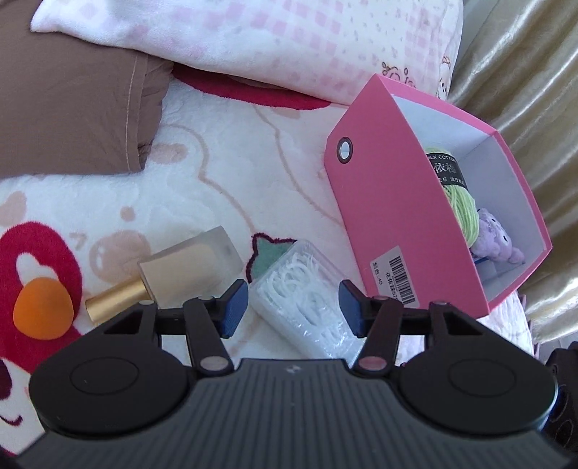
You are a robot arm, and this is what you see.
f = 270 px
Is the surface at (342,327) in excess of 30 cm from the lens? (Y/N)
N

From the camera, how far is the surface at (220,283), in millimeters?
175

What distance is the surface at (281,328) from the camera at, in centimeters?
17.6

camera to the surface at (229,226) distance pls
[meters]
0.206

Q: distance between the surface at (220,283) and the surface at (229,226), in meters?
0.049

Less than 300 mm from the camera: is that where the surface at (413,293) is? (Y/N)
Y

